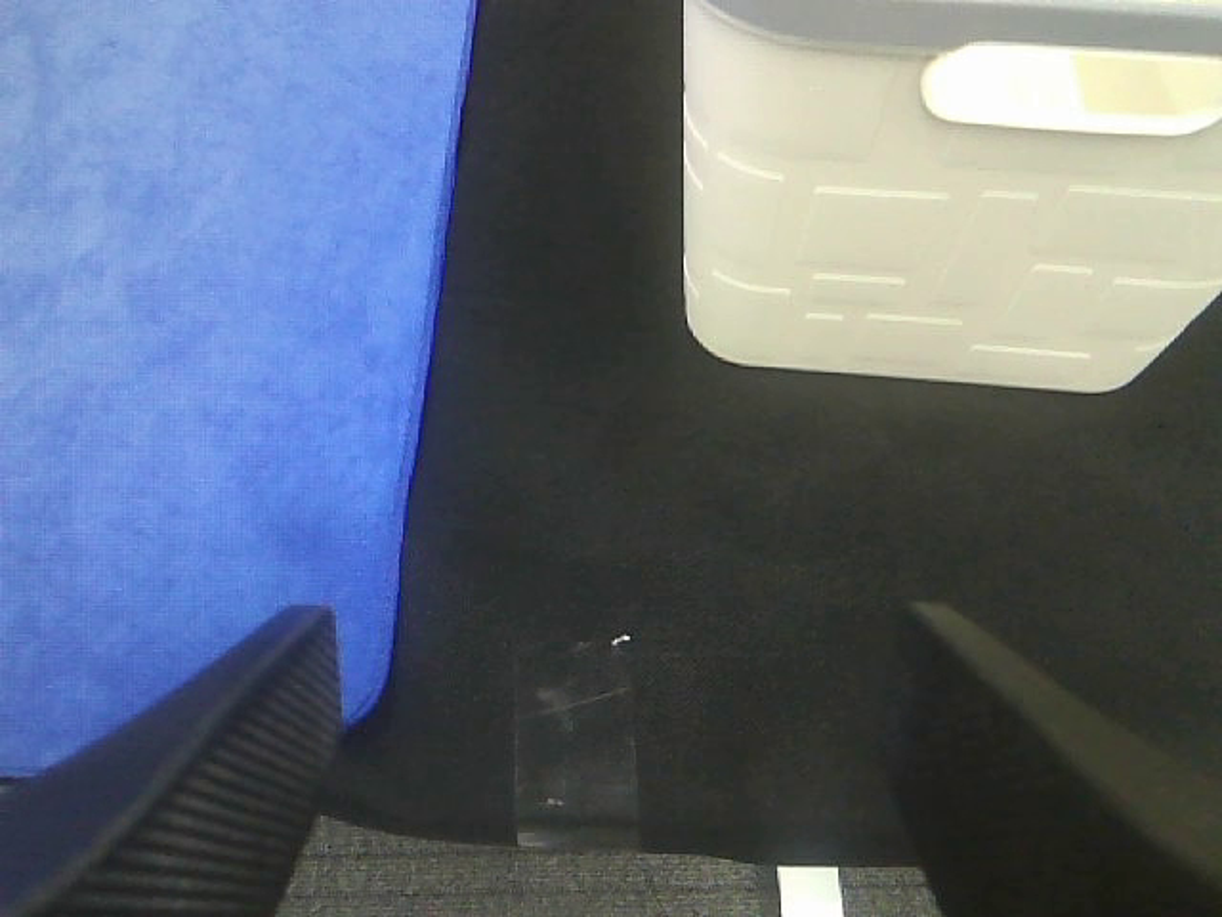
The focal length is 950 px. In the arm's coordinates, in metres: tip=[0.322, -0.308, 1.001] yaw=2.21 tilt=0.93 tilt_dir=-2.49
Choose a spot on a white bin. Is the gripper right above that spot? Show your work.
White bin: pixel (917, 251)
Going straight down, the gripper lands at: (596, 905)
Error right in the image ≈ 0.123 m
Error up in the image ≈ 0.218 m
Image right, in the arm's axes = (cos(yaw), sin(yaw)) = (cos(2.21), sin(2.21)) = (-0.597, 0.803)
Image up, in the arm's axes = (-sin(yaw), cos(yaw)) = (-0.803, -0.597)
Move = error right * image right + error up * image up = 0.123 * (-0.597, 0.803) + 0.218 * (-0.803, -0.597) = (-0.248, -0.031) m
Target = tip + move = (0.322, -0.308) + (-0.248, -0.031) = (0.074, -0.339) m
Length of the move = sqrt((-0.248)^2 + (-0.031)^2) = 0.250 m
Lined up (within 0.02 m)? 0.250 >= 0.02, so no
